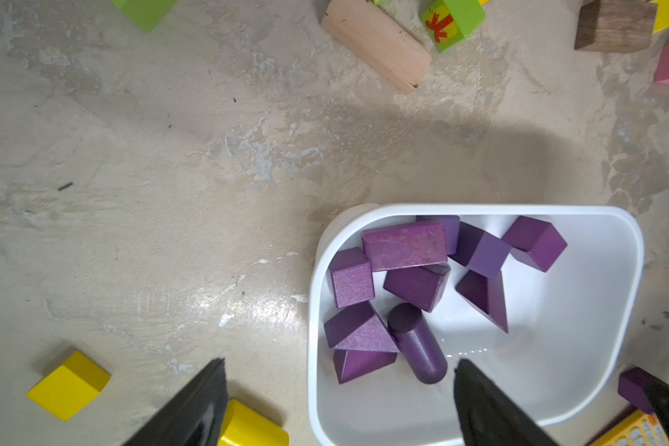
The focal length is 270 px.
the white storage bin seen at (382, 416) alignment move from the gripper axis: 1.3 inches right, 5.3 inches down.
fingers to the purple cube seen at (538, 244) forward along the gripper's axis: 4.6 inches.
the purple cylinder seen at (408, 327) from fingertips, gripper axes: 2.0 inches right, 2.9 inches down, 3.4 inches forward.
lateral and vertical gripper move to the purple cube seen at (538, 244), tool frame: 6.2 inches right, 0.9 inches down.
